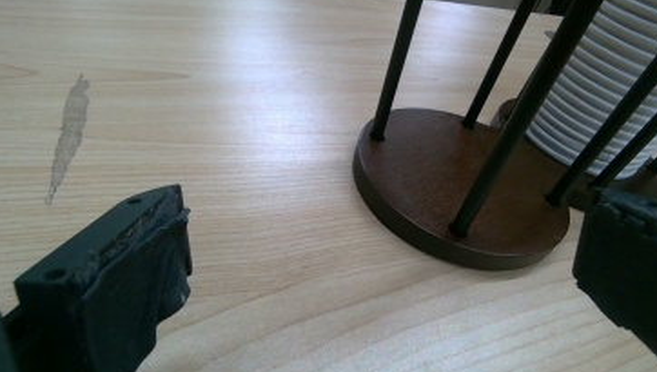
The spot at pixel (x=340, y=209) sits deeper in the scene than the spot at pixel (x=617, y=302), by 97 mm.
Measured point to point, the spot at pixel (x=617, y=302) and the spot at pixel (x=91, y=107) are 213 mm apart.
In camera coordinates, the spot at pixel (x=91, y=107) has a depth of 190 mm.
